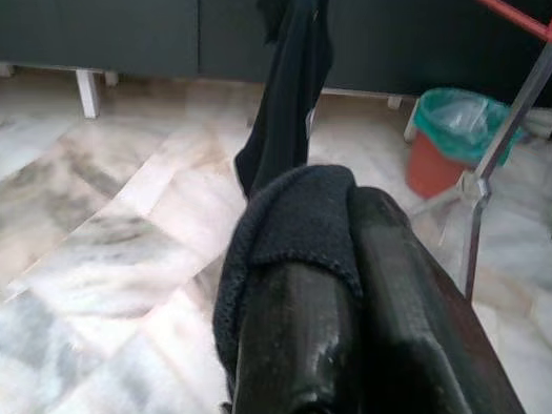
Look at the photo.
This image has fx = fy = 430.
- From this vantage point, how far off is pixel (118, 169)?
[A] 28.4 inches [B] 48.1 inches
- [B]
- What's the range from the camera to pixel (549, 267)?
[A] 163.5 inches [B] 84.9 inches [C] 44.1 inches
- [C]
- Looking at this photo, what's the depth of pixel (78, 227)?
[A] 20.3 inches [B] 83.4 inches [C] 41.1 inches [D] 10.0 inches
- [C]
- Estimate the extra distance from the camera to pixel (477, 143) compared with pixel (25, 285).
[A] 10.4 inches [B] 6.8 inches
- [B]
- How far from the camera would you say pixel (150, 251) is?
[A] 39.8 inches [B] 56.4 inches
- [A]
